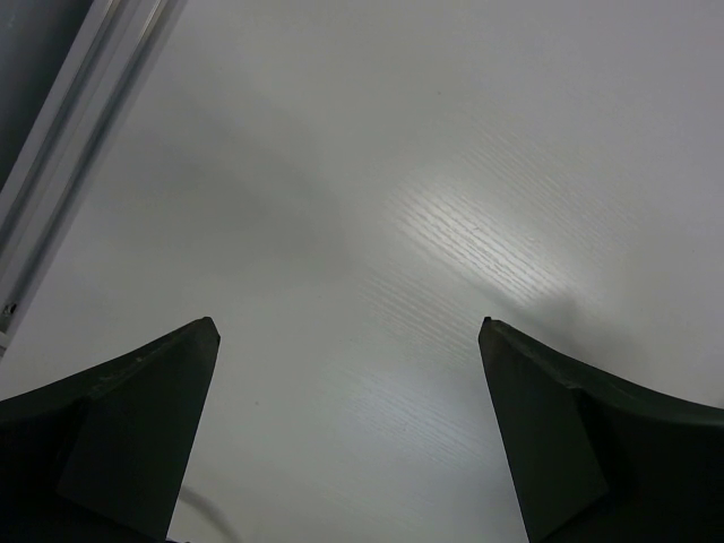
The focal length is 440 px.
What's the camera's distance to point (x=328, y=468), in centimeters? 35 centimeters
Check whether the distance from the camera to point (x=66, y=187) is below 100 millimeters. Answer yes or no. no
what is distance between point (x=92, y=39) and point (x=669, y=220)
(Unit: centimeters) 41 centimeters
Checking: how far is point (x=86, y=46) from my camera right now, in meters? 0.27 meters
